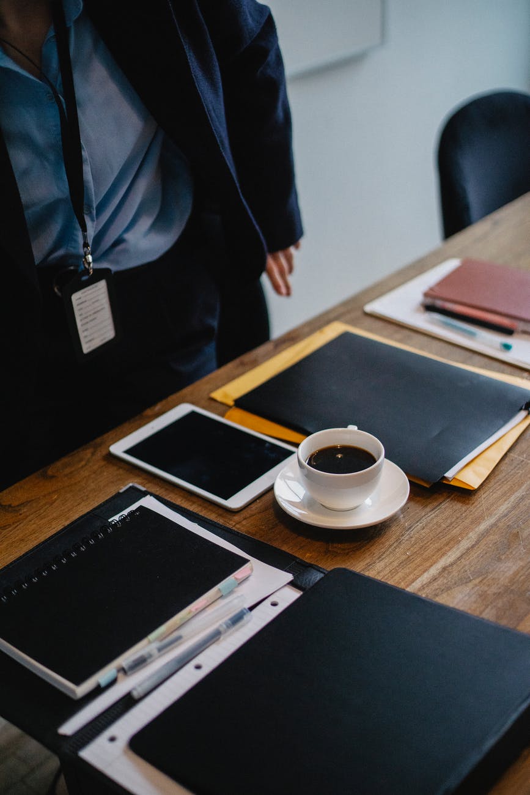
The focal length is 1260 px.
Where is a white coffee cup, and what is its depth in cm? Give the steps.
Location: (344, 481)
Edges: (300, 481), (384, 455)
Size in the image = sqrt((384 - 300)**2 + (481 - 455)**2) = 88 px
Physical size ~ 8.9 cm
Depth = focal length * physical size / size in the image = 1260 * 8.9 / 88 = 127.4 cm
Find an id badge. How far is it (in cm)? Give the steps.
Location: (92, 312)
Edges: (90, 273), (92, 357)
Size in the image = sqrt((92 - 90)**2 + (357 - 273)**2) = 84 px
Physical size ~ 10.6 cm
Depth = focal length * physical size / size in the image = 1260 * 10.6 / 84 = 159.0 cm
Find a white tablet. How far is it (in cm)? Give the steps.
Location: (206, 455)
Edges: (113, 444), (280, 469)
Size in the image = sqrt((280 - 113)**2 + (469 - 444)**2) = 169 px
Physical size ~ 19.0 cm
Depth = focal length * physical size / size in the image = 1260 * 19.0 / 169 = 141.7 cm
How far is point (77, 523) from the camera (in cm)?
132.1
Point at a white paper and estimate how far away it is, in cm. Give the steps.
Location: (246, 588)
Edges: (70, 734), (237, 548)
Size in the image = sqrt((237 - 70)**2 + (734 - 548)**2) = 250 px
Physical size ~ 24.2 cm
Depth = focal length * physical size / size in the image = 1260 * 24.2 / 250 = 122.0 cm
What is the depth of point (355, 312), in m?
1.724
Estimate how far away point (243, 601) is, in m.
1.203
